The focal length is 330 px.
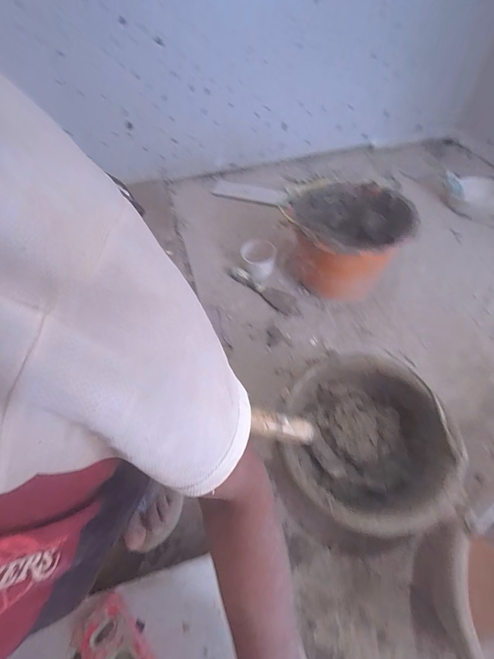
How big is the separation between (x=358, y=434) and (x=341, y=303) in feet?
1.249

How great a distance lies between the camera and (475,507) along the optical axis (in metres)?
0.409

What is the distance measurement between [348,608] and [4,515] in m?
0.522

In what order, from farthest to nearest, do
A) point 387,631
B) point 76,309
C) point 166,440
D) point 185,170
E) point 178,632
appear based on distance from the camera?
1. point 185,170
2. point 387,631
3. point 178,632
4. point 166,440
5. point 76,309

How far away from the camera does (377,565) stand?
502mm

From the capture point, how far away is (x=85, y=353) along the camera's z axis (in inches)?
5.82

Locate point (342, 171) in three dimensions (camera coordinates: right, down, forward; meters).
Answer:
(0.343, -0.567, 1.171)

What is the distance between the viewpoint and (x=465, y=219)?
95.9 cm

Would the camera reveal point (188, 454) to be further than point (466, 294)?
No

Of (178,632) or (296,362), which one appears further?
(296,362)

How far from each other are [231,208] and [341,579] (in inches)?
39.38

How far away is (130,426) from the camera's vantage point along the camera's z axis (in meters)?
0.176

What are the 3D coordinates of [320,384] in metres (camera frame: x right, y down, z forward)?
(0.127, 0.094, 0.565)

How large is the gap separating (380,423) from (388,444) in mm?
34

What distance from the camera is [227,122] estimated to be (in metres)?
1.061

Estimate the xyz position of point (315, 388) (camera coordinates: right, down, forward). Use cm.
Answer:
(11.8, 10.1, 56.0)

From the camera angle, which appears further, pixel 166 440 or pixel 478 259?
pixel 478 259

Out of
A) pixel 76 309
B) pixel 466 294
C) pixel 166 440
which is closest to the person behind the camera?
pixel 76 309

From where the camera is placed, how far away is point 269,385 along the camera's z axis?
0.710 meters

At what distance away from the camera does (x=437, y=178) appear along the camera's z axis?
3.527 ft

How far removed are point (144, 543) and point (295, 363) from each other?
423 mm

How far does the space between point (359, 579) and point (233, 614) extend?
296 mm

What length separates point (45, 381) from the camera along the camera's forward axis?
0.451ft
